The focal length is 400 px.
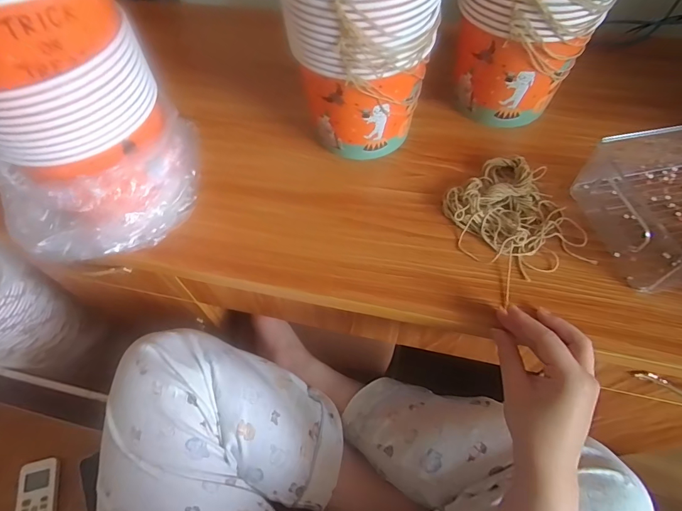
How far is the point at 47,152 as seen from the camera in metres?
0.349

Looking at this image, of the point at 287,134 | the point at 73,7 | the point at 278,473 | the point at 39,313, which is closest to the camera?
the point at 73,7

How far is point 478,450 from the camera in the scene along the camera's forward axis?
472 mm

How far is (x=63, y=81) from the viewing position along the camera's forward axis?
0.314m

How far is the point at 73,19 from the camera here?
11.82 inches

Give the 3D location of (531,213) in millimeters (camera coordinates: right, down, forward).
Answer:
(217, -48, 451)

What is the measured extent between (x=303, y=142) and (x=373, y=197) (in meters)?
0.144

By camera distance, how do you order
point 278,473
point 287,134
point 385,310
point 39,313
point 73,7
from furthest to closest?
point 39,313 > point 287,134 > point 278,473 > point 385,310 > point 73,7

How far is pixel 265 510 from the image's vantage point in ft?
1.683

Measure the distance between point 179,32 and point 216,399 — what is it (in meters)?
0.625

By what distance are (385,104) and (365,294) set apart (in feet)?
0.703

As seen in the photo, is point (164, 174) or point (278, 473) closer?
point (164, 174)

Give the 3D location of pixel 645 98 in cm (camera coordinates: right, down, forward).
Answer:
(41.9, -21.7, 54.5)

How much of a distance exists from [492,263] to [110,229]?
1.337 ft

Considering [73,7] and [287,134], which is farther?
[287,134]

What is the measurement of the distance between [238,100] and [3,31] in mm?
369

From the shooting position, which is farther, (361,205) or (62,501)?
(62,501)

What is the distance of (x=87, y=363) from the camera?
0.858 metres

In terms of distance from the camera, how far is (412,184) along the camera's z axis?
1.645ft

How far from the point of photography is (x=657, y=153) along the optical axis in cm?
49.4

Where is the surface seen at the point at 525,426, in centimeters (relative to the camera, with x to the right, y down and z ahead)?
(16.1, 14.9, 35.0)

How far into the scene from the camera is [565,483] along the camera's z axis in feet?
1.115

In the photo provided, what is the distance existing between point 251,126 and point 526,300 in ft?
1.412
